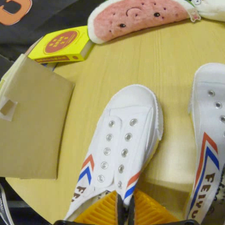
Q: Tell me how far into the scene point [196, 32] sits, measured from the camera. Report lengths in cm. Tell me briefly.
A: The camera's distance to point [196, 32] comes out to 22.3 cm.
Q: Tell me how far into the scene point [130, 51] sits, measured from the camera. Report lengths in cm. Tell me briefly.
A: The camera's distance to point [130, 51] comes out to 29.3 cm.
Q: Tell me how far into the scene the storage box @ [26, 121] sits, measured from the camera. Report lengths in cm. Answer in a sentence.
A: The camera's distance to the storage box @ [26, 121] comes out to 22.5 cm.
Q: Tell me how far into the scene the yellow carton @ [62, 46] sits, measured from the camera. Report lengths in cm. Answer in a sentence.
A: The camera's distance to the yellow carton @ [62, 46] comes out to 38.4 cm.
